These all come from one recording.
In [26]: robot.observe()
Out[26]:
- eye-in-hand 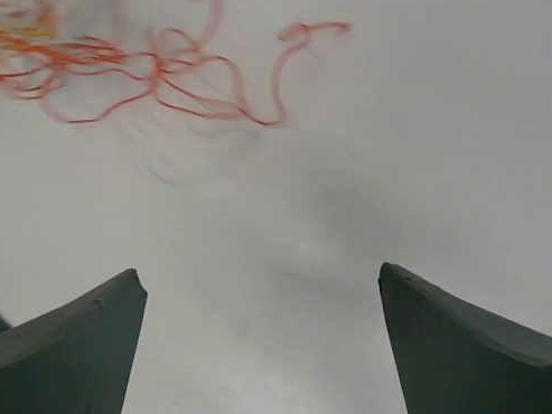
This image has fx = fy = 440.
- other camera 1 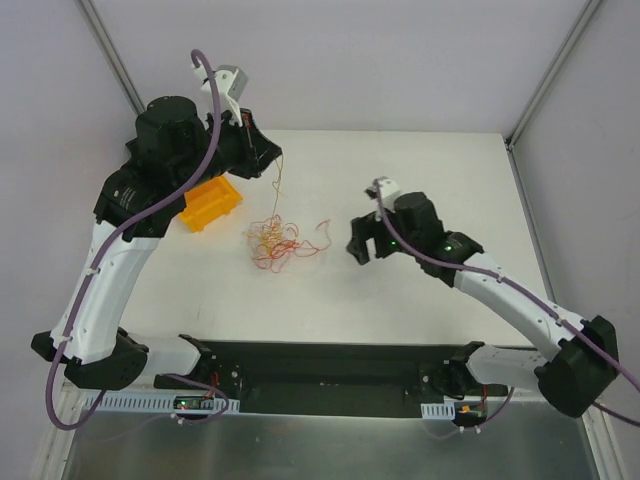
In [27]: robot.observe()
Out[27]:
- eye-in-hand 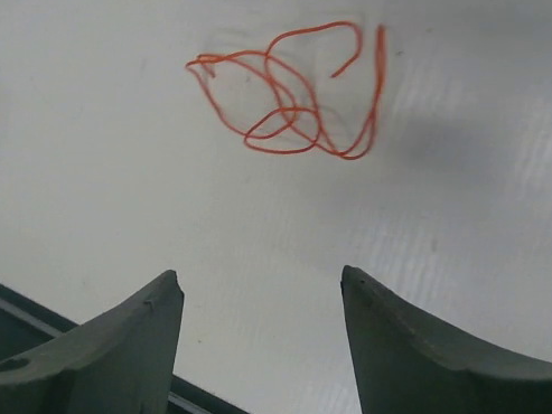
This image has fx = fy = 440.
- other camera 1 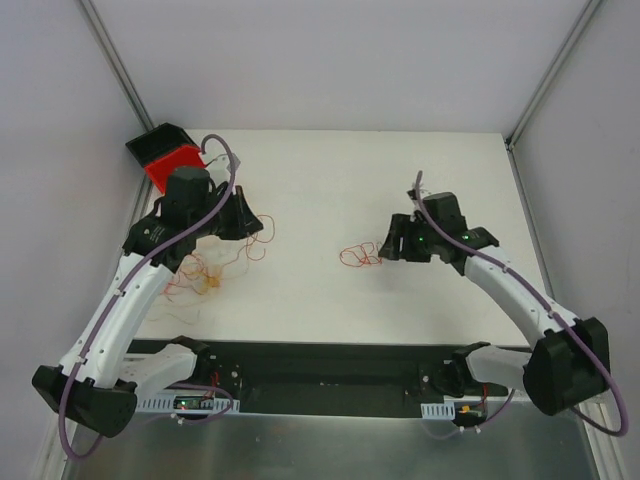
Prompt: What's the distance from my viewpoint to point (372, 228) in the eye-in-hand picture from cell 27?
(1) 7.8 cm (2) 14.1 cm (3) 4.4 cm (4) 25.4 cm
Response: 4

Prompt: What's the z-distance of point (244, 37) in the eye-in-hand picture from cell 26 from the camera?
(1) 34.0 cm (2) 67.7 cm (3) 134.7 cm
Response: 1

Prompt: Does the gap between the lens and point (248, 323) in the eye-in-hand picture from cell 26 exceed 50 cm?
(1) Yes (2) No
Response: 2

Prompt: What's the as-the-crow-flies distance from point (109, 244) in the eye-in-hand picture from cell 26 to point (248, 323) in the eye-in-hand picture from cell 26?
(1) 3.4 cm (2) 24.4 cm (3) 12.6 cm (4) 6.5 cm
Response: 3

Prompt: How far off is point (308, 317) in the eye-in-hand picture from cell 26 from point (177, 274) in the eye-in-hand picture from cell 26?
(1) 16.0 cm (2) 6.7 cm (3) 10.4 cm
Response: 3

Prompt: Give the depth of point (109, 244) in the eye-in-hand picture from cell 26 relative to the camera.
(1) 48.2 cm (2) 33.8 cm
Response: 2

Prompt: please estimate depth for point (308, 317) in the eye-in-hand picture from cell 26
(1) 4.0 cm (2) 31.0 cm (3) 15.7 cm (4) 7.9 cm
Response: 2

